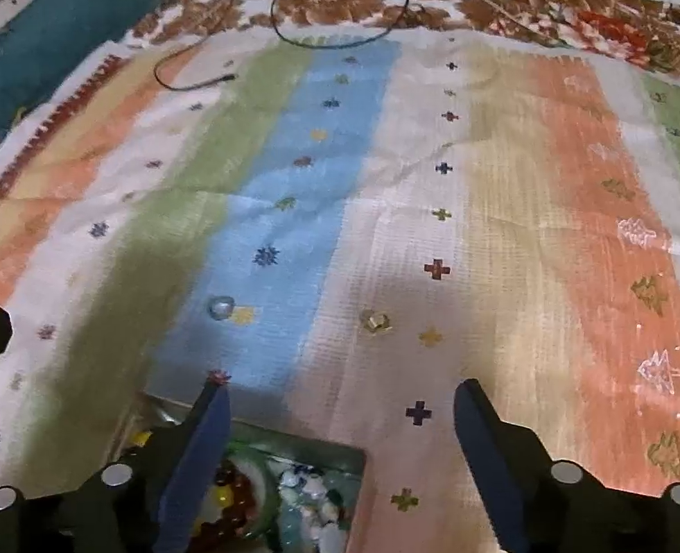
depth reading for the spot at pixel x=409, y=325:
29 cm
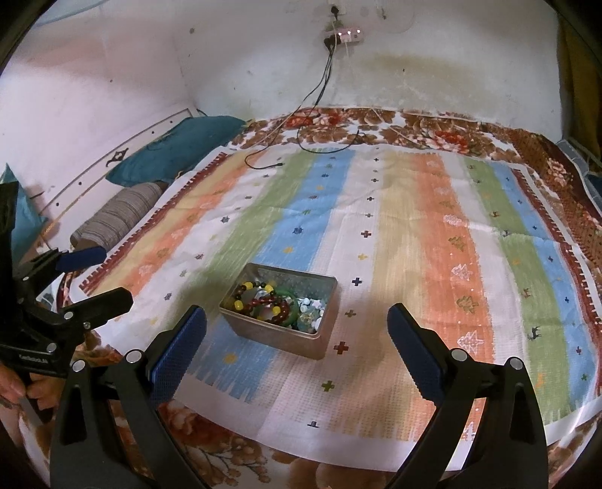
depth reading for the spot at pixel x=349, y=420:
20 cm
